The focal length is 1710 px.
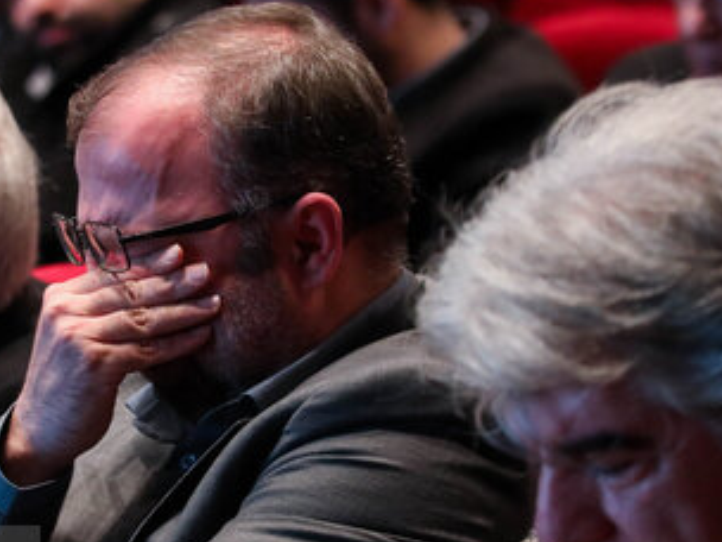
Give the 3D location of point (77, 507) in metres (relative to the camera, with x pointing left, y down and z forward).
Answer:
(0.26, 0.22, 1.56)

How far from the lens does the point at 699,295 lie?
105cm

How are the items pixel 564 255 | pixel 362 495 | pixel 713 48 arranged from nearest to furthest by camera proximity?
pixel 564 255 → pixel 362 495 → pixel 713 48

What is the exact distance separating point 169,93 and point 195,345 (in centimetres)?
21

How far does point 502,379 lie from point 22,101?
2092mm

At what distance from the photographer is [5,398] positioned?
5.64 feet

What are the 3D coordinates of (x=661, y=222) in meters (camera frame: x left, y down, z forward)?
(-0.19, -0.03, 1.07)

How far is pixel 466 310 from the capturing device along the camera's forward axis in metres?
1.13

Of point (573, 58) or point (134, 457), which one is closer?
point (134, 457)

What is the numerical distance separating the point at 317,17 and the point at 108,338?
1.13ft

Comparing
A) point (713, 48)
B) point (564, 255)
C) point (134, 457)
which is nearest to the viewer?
point (564, 255)

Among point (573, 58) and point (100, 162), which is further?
point (573, 58)

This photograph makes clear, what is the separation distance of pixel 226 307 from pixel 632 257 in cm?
46

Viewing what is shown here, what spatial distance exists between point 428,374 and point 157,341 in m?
0.24

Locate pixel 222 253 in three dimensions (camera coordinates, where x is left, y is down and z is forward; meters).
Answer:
(0.12, -0.01, 1.42)

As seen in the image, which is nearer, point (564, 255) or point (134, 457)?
point (564, 255)

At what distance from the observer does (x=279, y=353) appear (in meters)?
1.45

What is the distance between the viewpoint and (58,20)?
10.2 feet

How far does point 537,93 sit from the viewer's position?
2693 mm

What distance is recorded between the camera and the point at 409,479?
132 centimetres

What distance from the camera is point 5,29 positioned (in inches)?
129

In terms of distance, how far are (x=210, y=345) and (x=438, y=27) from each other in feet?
4.99

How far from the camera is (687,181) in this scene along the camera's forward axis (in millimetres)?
1088
